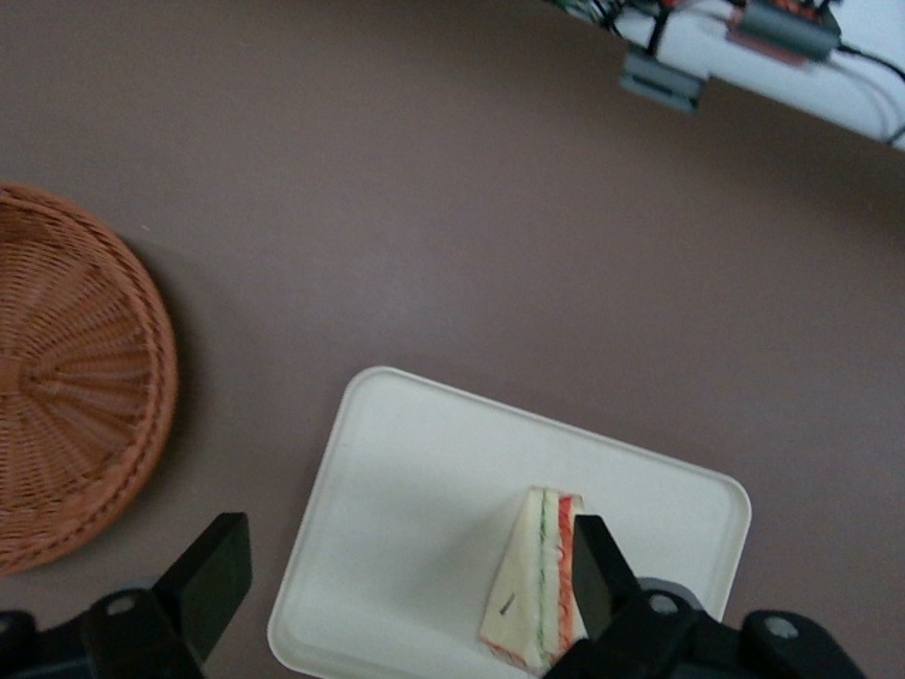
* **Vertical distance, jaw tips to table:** 0.315 metres
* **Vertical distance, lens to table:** 0.481 metres
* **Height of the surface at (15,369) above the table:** 0.015 metres
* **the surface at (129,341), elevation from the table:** 0.017 metres
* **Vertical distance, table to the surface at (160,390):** 0.053 metres
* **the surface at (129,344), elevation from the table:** 0.017 metres
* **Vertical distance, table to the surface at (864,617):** 0.000 metres
